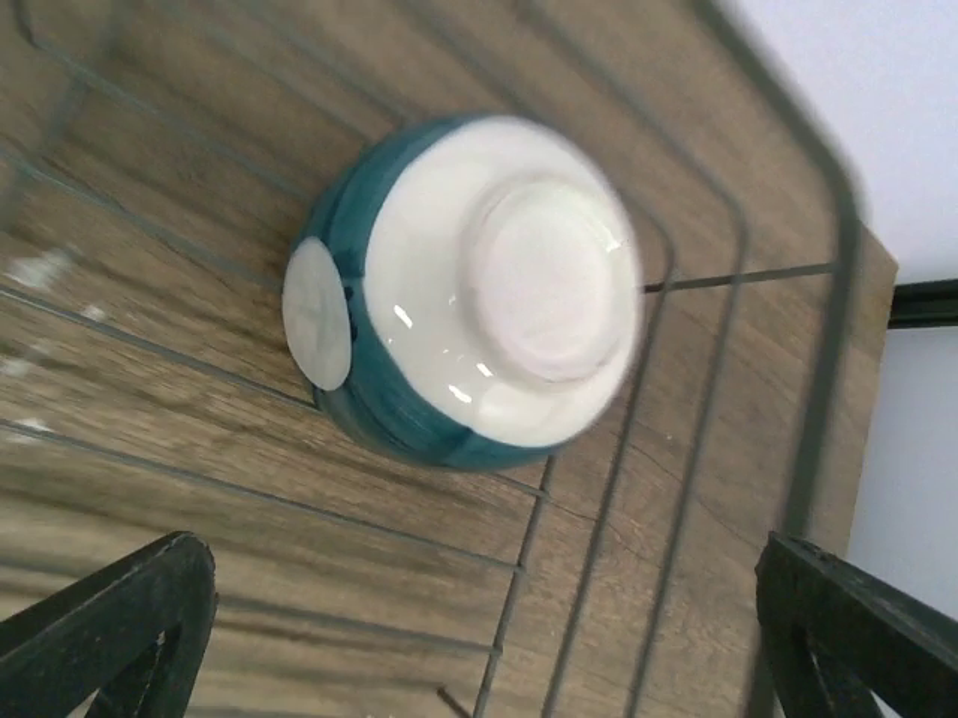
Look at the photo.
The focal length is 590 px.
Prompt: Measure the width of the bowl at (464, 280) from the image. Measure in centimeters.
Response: 10.2

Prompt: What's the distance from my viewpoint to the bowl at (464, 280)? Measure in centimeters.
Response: 14.6

